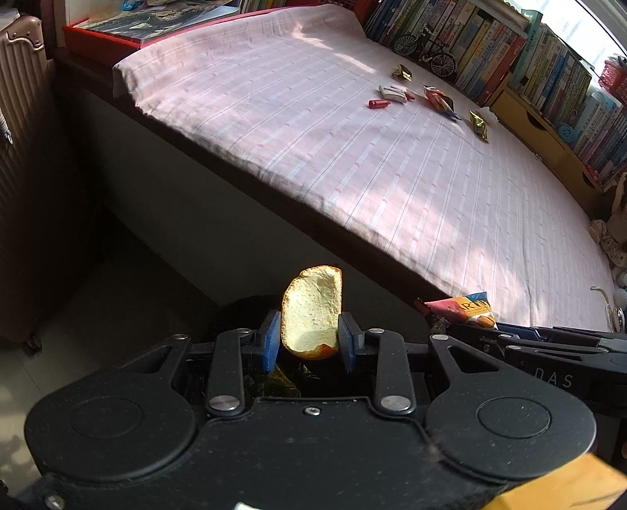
Is point (462, 177) out past 150 mm from the camera? Reply YES or NO.
YES.
Is point (540, 232) more than 600 mm from where the picture was taken? Reply YES or NO.
NO.
Is it the case that point (356, 350) lies farther from the camera than point (361, 106)? Reply YES or NO.
NO.
What's the z-distance of point (251, 177) from the camera, in millimetres?
267
Please tell me the depth of point (216, 48) as seen from the camera. Report lengths in millimetres.
332
How far away from the viewer does point (380, 474) sit, in millimetres?
39
